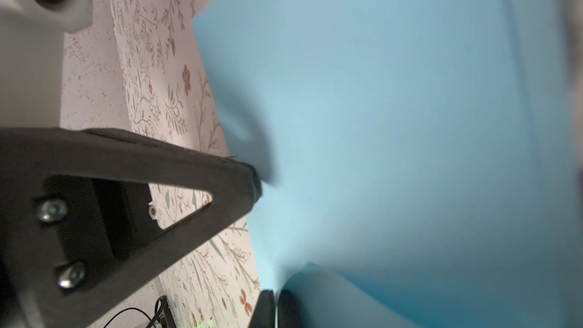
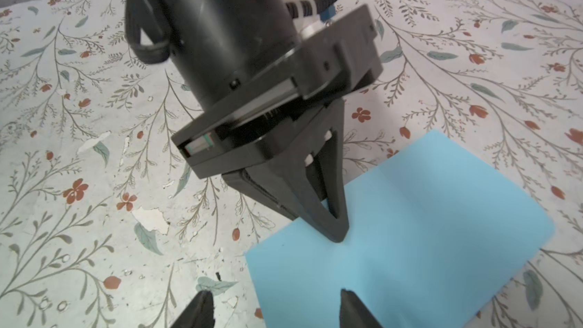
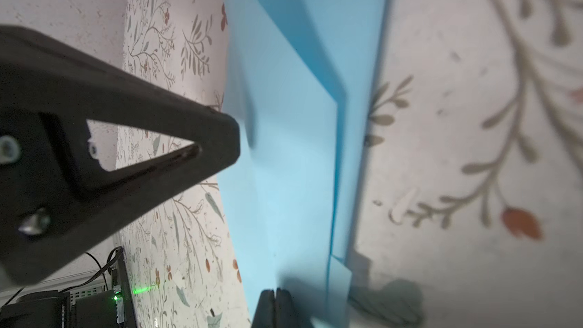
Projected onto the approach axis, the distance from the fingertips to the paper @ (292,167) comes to 2.0 centimetres.
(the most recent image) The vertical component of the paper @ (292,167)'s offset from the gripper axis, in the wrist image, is 4.8 centimetres up.
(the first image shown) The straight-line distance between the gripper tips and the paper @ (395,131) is 7.9 centimetres.
